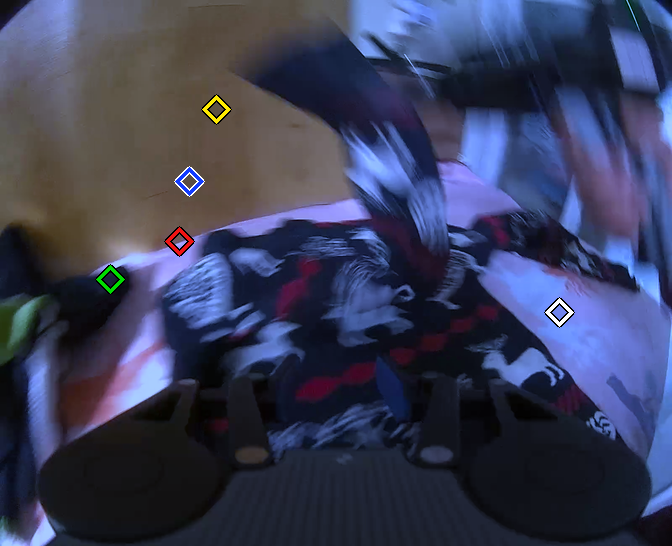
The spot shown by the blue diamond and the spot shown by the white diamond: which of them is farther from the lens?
spot shown by the blue diamond
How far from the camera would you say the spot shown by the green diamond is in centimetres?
29.0
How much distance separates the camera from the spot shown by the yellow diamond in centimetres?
32.7
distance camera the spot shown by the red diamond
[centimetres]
41.2
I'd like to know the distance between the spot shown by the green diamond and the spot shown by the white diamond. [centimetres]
51.2
